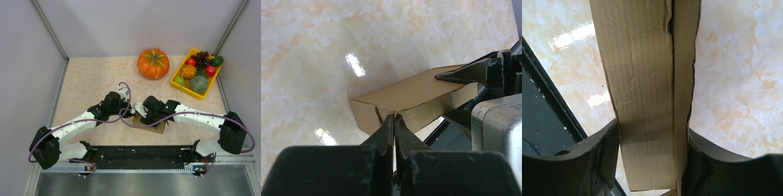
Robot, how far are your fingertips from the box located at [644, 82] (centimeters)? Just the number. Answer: 4.7
